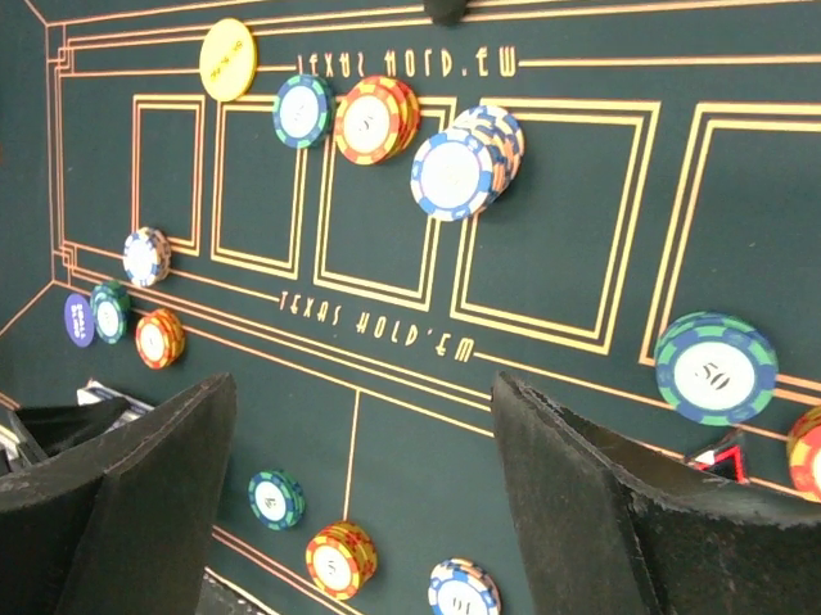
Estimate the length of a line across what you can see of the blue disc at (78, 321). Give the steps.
Physical size ≈ 4.9 cm
Opposite edges: (73, 293), (84, 347)
Size in the image = √((84 - 73)² + (347 - 293)²) = 55 px
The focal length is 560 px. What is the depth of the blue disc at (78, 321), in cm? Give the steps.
Distance = focal length · physical size / size in the image = 560 · 4.9 / 55 = 49.9 cm
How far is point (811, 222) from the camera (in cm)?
20.2
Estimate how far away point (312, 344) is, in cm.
34.5
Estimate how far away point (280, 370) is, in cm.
36.4
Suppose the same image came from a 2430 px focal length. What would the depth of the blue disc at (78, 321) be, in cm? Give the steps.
Distance = focal length · physical size / size in the image = 2430 · 4.9 / 55 = 216.5 cm
